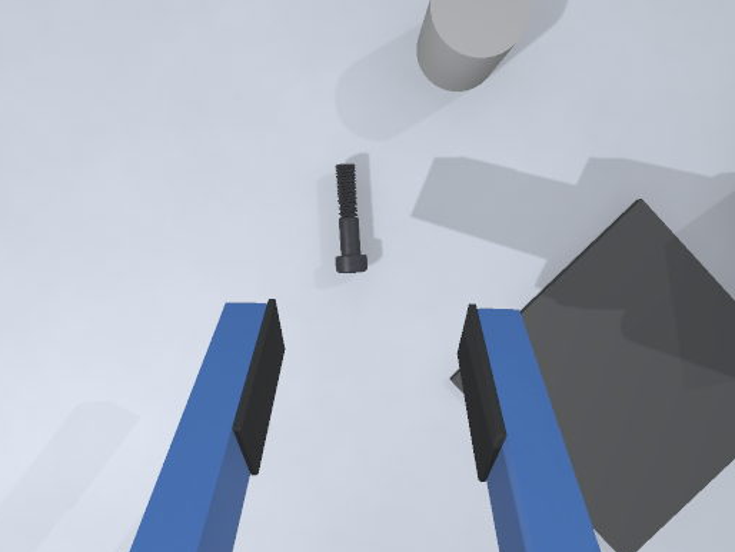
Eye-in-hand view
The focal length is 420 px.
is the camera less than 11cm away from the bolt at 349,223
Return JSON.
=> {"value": false}
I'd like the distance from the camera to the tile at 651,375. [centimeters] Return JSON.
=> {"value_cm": 17.3}
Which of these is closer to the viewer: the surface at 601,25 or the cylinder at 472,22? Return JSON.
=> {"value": "cylinder at 472,22"}
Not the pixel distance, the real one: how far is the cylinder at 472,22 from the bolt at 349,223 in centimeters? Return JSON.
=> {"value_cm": 7.9}
